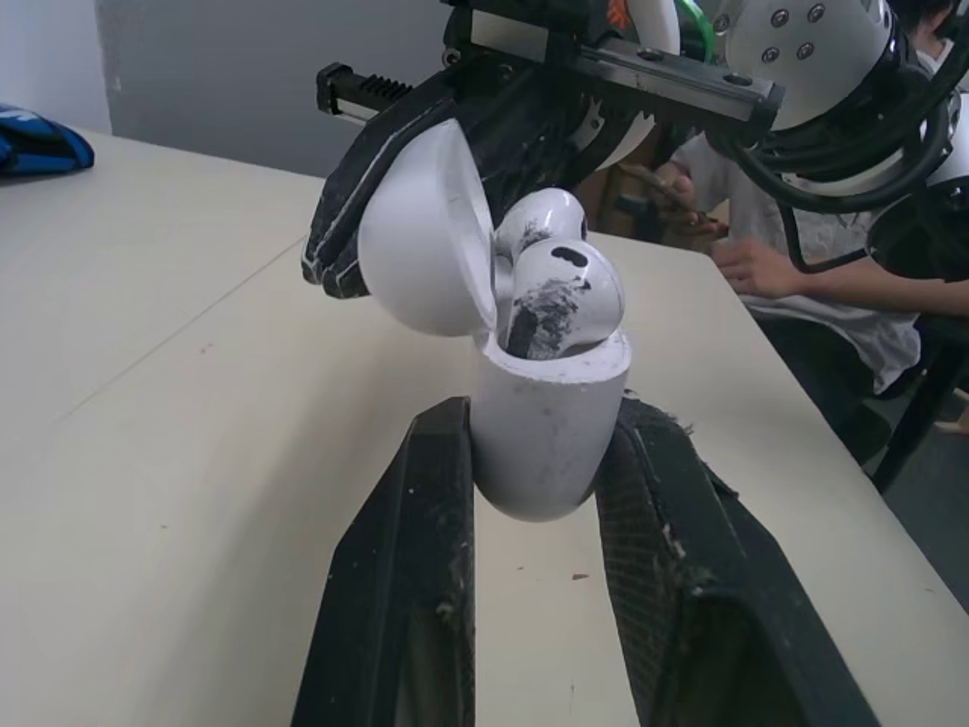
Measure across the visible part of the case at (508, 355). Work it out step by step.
True size ≈ 4.6 cm
Endpoints: (377, 189), (596, 468)
Apparent size = √((596 − 377)² + (468 − 189)²) = 355 px
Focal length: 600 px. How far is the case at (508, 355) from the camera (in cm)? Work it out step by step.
Distance = focal length × true size / apparent size = 600 × 4.6 / 355 = 7.8 cm
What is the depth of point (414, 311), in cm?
7.8
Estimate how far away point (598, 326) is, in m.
0.072
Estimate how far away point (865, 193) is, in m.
0.231
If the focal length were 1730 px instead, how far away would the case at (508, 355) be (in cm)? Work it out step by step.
Distance = focal length × true size / apparent size = 1730 × 4.6 / 355 = 22.4 cm
